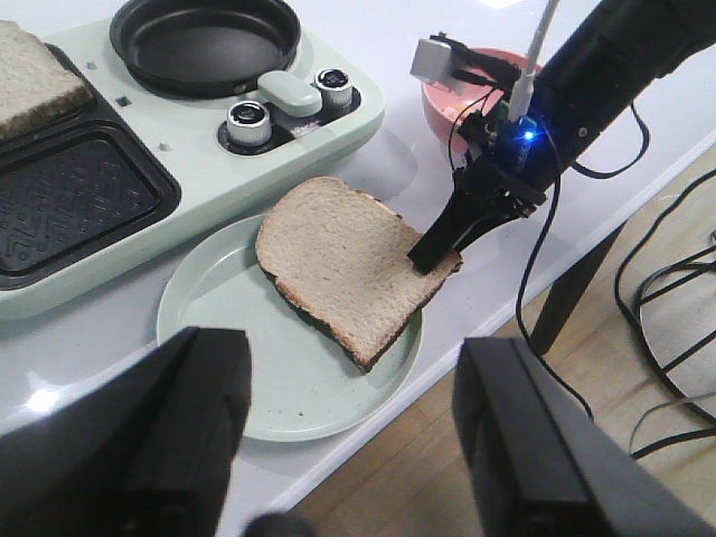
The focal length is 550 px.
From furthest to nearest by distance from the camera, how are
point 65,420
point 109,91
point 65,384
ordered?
1. point 109,91
2. point 65,384
3. point 65,420

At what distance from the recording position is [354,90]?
48.4cm

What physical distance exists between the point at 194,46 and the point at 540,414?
50.5 centimetres

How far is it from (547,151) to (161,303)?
271mm

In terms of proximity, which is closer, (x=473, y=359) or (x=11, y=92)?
(x=473, y=359)

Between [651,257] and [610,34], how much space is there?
1354 mm

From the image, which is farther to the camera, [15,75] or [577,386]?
[577,386]

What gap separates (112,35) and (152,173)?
0.501ft

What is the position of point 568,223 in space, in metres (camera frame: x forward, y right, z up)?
(0.489, 0.186, 0.018)

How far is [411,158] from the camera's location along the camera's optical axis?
525mm

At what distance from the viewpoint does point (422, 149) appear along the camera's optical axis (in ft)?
1.749

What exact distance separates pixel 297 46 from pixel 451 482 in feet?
3.012

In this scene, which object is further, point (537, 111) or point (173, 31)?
point (173, 31)

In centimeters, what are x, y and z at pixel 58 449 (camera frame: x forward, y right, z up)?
(7.2, -3.9, -2.7)

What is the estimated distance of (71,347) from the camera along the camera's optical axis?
38.1 centimetres

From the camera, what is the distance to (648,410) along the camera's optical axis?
122.7cm

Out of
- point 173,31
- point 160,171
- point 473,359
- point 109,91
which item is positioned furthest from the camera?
point 173,31

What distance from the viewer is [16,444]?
2.84 inches

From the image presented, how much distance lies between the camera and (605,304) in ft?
4.547

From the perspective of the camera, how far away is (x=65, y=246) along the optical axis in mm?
363

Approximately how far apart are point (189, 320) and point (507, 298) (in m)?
0.242

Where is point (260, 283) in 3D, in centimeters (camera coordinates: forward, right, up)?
(41.8, -7.5, -3.0)

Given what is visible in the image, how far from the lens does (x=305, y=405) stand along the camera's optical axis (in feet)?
1.192
